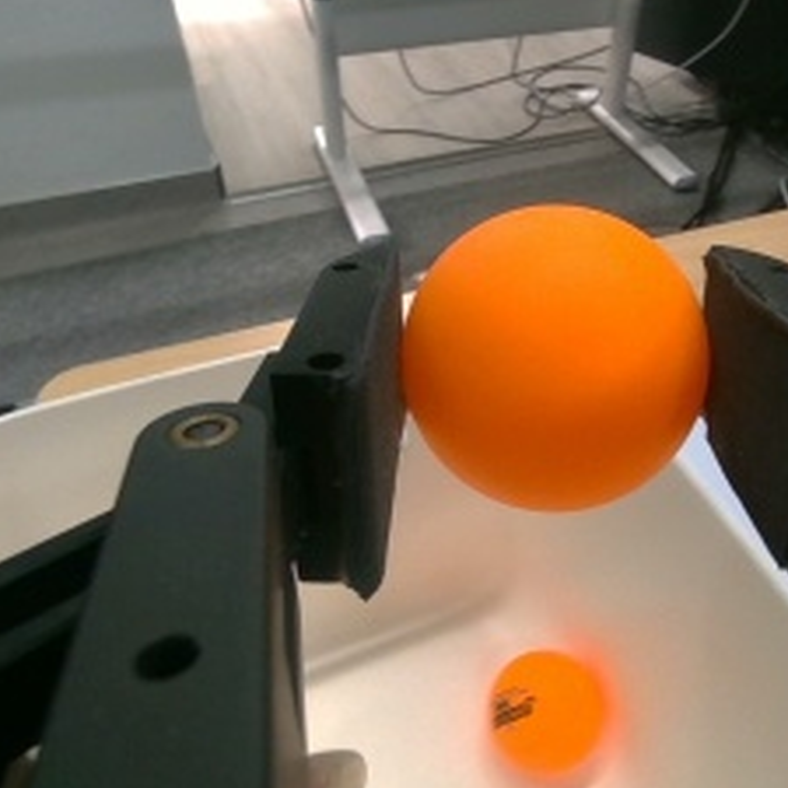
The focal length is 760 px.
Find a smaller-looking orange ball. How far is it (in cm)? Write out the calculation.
Position in the image: (548, 698)
Edges: (492, 714), (607, 714)
Apparent size = 607 - 492 = 115 px
True size ≈ 4.0 cm
Depth = focal length · true size / apparent size = 760 · 4.0 / 115 = 26.4 cm
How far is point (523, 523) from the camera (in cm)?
28.8
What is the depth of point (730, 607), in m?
0.183
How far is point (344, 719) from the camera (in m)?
0.281
